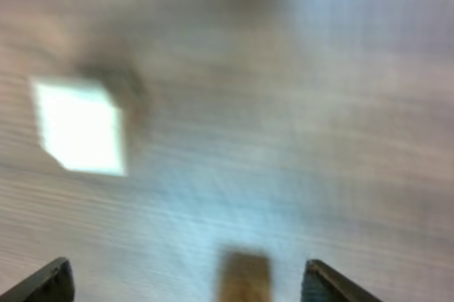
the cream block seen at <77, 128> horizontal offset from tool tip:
5.3 cm left
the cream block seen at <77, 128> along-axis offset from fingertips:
8.2 cm
